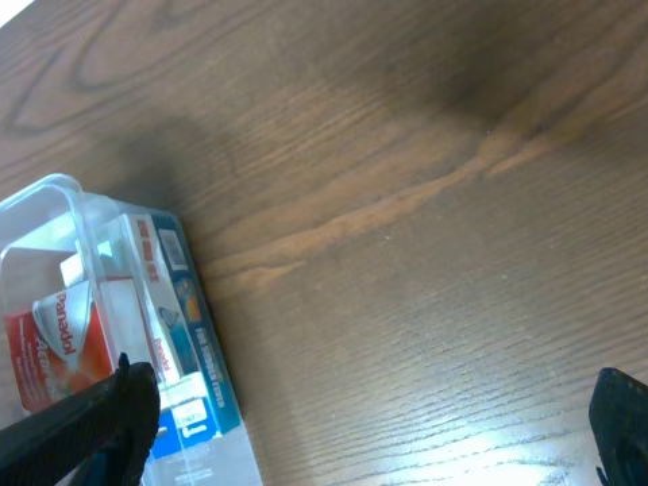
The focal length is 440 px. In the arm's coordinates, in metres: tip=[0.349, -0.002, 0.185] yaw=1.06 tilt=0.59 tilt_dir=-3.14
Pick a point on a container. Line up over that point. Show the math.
Container: pixel (43, 249)
Spot straight below the gripper: (470, 317)
Error right in the picture ≈ -0.311 m
Error up in the picture ≈ 0.045 m
Picture right, in the arm's axes = (cos(yaw), sin(yaw)) = (cos(1.06), sin(1.06)) = (0.489, 0.872)
Picture up, in the arm's axes = (-sin(yaw), cos(yaw)) = (-0.872, 0.489)
Move = error right · picture right + error up · picture up = -0.311 · (0.489, 0.872) + 0.045 · (-0.872, 0.489) = (-0.191, -0.249) m
New position = tip + move = (0.349, -0.002) + (-0.191, -0.249) = (0.158, -0.251) m
Distance to move = √((-0.191)² + (-0.249)²) = 0.314 m
Lined up before moving (within 0.02 m)? 0.314 ≥ 0.02, so no
